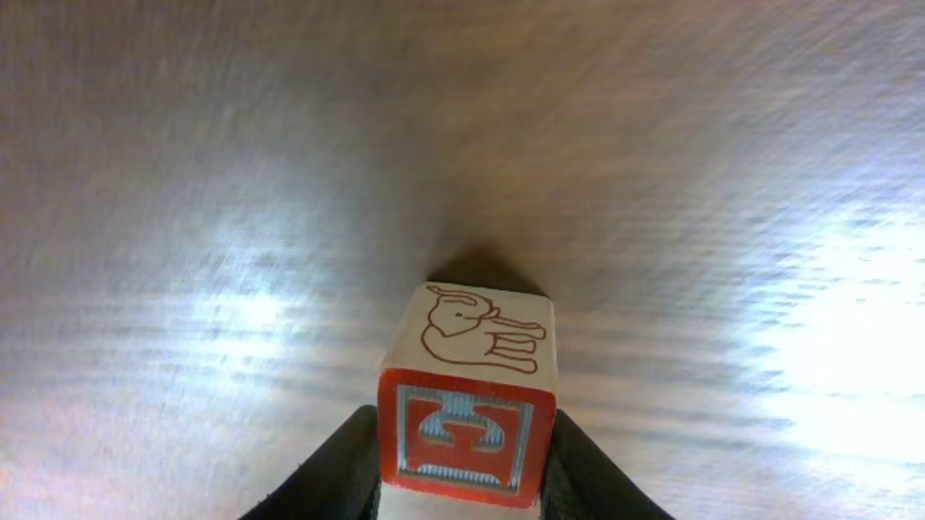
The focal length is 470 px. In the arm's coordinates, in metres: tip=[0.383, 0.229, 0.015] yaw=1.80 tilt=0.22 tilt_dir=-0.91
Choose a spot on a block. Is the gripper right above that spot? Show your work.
Block: pixel (467, 380)
Spot straight below the gripper: (457, 430)
Gap right in the picture ≈ 0.004 m
Gap up in the picture ≈ 0.022 m
Picture right, in the arm's axes = (cos(yaw), sin(yaw)) = (cos(1.80), sin(1.80)) = (-0.227, 0.974)
Picture up, in the arm's axes = (-sin(yaw), cos(yaw)) = (-0.974, -0.227)
Move = gap right × picture right + gap up × picture up = 0.004 × (-0.227, 0.974) + 0.022 × (-0.974, -0.227) = (-0.022, -0.001) m
Goal = tip + move = (0.383, 0.229) + (-0.022, -0.001) = (0.361, 0.228) m
Distance to move = √((-0.022)² + (-0.001)²) = 0.022 m
Lined up (within 0.02 m)? 0.022 ≥ 0.02, so no
